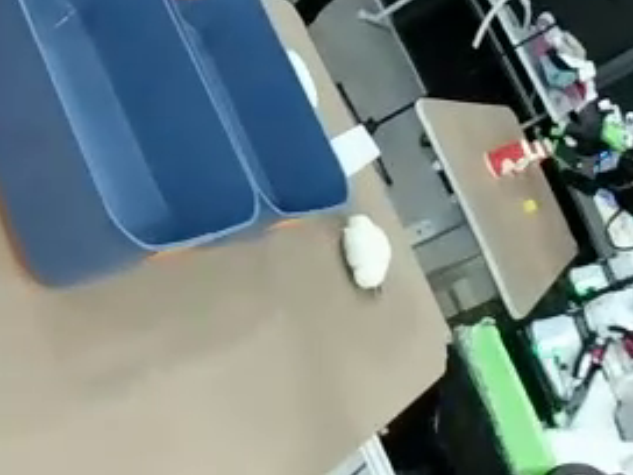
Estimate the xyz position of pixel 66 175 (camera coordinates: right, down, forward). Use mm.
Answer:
(-161, -38, 526)

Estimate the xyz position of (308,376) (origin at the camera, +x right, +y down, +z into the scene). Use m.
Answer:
(-0.006, 0.138, 0.832)

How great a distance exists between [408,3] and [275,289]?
4261 millimetres

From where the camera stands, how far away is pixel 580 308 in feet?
7.409

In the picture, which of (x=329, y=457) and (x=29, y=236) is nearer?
(x=29, y=236)

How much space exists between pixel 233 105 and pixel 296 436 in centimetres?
36.3

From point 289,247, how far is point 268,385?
188 millimetres

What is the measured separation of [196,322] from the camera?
0.713 m

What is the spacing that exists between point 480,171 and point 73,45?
1743mm

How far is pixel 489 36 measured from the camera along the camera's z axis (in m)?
4.632

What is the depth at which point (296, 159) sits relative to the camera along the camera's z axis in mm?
886

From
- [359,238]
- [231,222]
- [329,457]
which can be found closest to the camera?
[231,222]

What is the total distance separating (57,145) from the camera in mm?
524

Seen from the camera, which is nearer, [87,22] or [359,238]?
[87,22]

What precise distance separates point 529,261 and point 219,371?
70.91 inches

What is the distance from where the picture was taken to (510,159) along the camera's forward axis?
8.018 ft

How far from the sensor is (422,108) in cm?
212.9

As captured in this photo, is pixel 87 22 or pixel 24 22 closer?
pixel 24 22

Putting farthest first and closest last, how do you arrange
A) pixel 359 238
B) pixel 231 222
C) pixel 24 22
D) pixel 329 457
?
pixel 359 238 → pixel 329 457 → pixel 231 222 → pixel 24 22

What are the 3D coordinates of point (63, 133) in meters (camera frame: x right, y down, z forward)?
(-0.161, -0.065, 0.519)

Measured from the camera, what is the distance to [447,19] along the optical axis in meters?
4.750

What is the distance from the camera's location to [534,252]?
8.032ft

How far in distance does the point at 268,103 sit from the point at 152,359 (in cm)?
35.4
